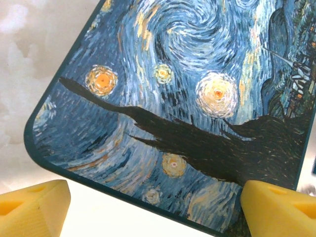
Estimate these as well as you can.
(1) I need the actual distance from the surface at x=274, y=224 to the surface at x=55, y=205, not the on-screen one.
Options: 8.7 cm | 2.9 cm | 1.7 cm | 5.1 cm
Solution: 8.7 cm
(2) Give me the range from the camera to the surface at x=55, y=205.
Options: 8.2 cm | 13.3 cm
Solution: 8.2 cm
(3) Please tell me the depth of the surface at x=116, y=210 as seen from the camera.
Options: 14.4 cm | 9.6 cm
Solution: 14.4 cm
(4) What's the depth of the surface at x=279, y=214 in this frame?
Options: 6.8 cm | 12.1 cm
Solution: 6.8 cm
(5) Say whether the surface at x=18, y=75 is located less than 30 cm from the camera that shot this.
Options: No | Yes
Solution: Yes
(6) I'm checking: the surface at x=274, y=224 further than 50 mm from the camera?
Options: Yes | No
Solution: Yes
